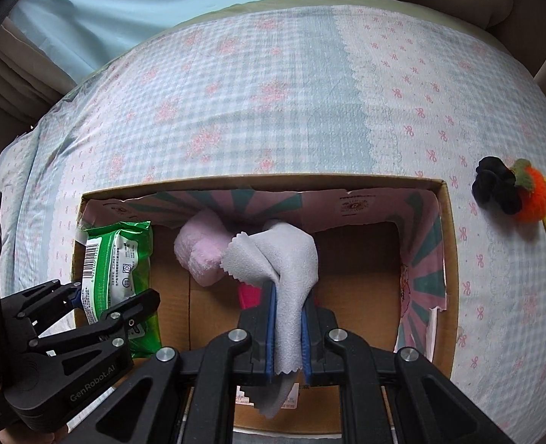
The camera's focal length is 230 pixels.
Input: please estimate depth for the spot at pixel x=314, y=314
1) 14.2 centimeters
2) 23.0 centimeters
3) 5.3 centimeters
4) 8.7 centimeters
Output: 4) 8.7 centimeters
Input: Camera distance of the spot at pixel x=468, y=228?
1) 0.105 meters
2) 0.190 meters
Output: 2) 0.190 meters
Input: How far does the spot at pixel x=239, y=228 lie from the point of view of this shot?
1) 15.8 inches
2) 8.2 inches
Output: 2) 8.2 inches
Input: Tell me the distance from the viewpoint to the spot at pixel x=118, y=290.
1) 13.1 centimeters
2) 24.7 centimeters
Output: 1) 13.1 centimeters
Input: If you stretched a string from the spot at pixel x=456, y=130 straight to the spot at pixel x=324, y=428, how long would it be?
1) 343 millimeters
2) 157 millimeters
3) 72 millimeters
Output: 1) 343 millimeters
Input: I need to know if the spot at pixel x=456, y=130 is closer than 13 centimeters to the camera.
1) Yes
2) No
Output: 2) No
